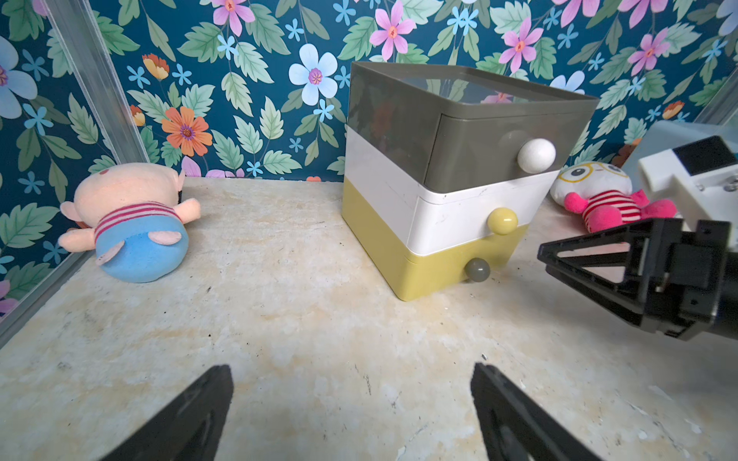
the white knob at 536,155 depth (from camera) = 22.6 centimeters.
TCP lateral offset to the white knob at 536,155 = Right 15.8 centimeters.
the white knob at 536,155 vertical offset from gripper line, end-effector frame = Up 4.2 centimeters.
end effector lateral offset to the yellow knob at 502,221 = Right 15.3 centimeters.
distance from camera to the yellow knob at 502,221 = 27.1 centimeters.
